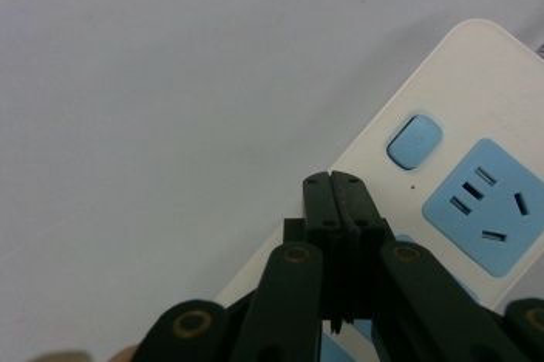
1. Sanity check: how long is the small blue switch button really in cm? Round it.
Roughly 2 centimeters
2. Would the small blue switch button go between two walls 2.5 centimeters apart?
Yes
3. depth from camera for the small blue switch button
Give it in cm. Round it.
Roughly 11 centimeters
